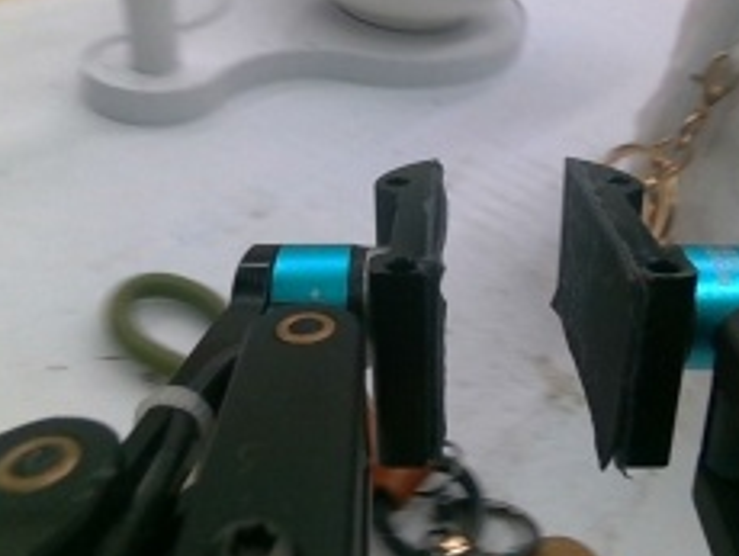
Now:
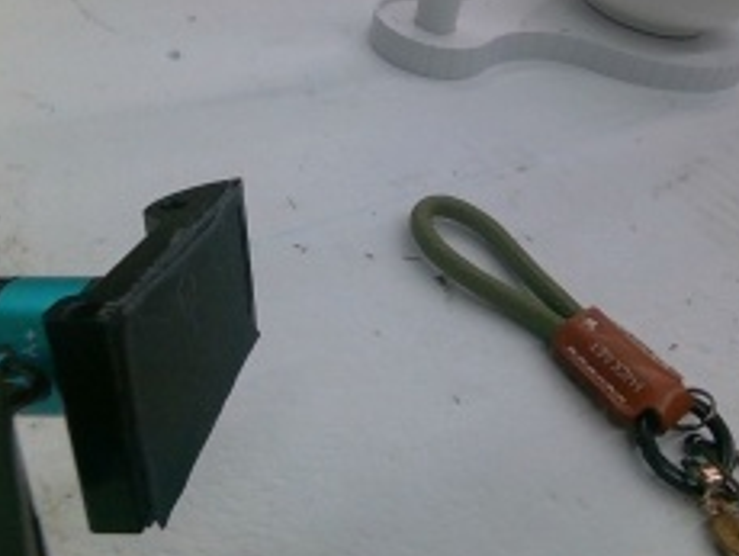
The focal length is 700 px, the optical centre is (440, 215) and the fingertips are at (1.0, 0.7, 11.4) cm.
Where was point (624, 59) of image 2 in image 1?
[380, 64]
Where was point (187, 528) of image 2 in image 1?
out of view
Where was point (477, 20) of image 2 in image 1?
[208, 51]
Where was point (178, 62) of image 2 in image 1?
out of view
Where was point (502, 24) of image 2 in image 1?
[239, 50]
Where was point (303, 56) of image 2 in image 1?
out of view
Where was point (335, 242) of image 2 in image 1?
[15, 360]
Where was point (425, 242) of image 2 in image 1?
[122, 336]
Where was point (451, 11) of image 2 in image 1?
[167, 48]
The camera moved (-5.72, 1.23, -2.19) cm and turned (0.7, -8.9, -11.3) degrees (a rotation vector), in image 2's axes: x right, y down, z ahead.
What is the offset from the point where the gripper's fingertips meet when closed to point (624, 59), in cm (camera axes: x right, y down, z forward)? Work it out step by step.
In image 1: (380, 64)
Lens distortion: small
With the camera's turn undone = (380, 64) rotated by (-0.7, 8.9, 11.3) degrees = (518, 74)
Disparity in x = 518 - 624 = -106 px
Pixels from centre = 518 - 440 = 78 px
Depth = (focal length * move right - pixels from centre * move ahead) / disparity = (700 * (-5.72) - 78 * (-2.19)) / (-106) = (-4004 - (-170.82)) / (-106) = -3833.18 / (-106) = 36.2 cm
Right of the camera = (x - centre x) * depth / focal length = (624 - 440) * 36.2 / 700 = 9.5 cm
Down from the camera = (y - centre y) * depth / focal length = (59 - 215) * 36.2 / 700 = -8.1 cm
Offset = (right, down, depth) - fingertips = (9.5, -8.1, 36.2) - (1.0, 0.7, 11.4) = (8.5, -8.8, 24.8) cm
Would closing now pinch that exact spot? no
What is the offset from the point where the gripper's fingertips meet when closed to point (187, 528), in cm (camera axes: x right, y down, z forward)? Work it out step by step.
In image 1: out of view, so can't triangulate
Estimated depth: about 15.0 cm
Right of the camera = (x - centre x) * depth / focal length = (187 - 440) * 15.0 / 700 = -5.4 cm
Down from the camera = (y - centre y) * depth / focal length = (528 - 215) * 15.0 / 700 = 6.7 cm
Offset = (right, down, depth) - fingertips = (-5.4, 6.7, 15.0) - (1.0, 0.7, 11.4) = (-6.4, 6.0, 3.6) cm
Would closing now pinch that exact spot? no
